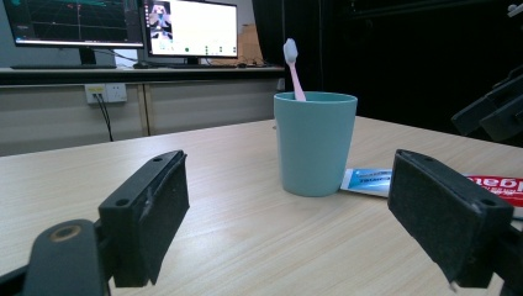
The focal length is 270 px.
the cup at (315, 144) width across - 0.072 m
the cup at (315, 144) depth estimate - 0.258 m
